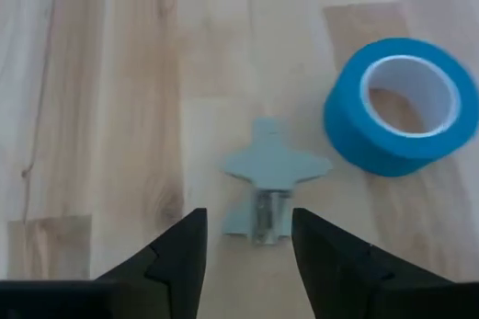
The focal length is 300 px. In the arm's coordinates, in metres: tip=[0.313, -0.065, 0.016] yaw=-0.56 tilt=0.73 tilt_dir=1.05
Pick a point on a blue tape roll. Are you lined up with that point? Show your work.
Blue tape roll: at (402, 105)
Where the gripper would land, going straight down: (249, 232)
Gap right in the image ~ 0.083 m
Gap up in the image ~ 0.066 m
Image right, in the arm's axes = (cos(yaw), sin(yaw)) = (cos(-0.56), sin(-0.56)) = (0.847, -0.531)
Image up, in the arm's axes = (-sin(yaw), cos(yaw)) = (0.531, 0.847)
Move = gap right * image right + gap up * image up = 0.083 * (0.847, -0.531) + 0.066 * (0.531, 0.847) = (0.105, 0.012) m
Target = tip + move = (0.313, -0.065) + (0.105, 0.012) = (0.418, -0.053) m
Length of the move = sqrt(0.105**2 + 0.012**2) = 0.106 m
Lined up (within 0.02 m)? 0.106 >= 0.02, so no
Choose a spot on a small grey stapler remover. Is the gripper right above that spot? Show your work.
Small grey stapler remover: at (266, 184)
Where the gripper would land, going straight down: (249, 232)
Gap right in the image ~ 0.004 m
Gap up in the image ~ 0.010 m
Image right, in the arm's axes = (cos(yaw), sin(yaw)) = (cos(-0.56), sin(-0.56)) = (0.847, -0.531)
Image up, in the arm's axes = (-sin(yaw), cos(yaw)) = (0.531, 0.847)
Move = gap right * image right + gap up * image up = 0.004 * (0.847, -0.531) + 0.010 * (0.531, 0.847) = (0.009, 0.006) m
Target = tip + move = (0.313, -0.065) + (0.009, 0.006) = (0.322, -0.059) m
Length of the move = sqrt(0.009**2 + 0.006**2) = 0.011 m
Lined up (within 0.02 m)? 0.011 < 0.02, so yes
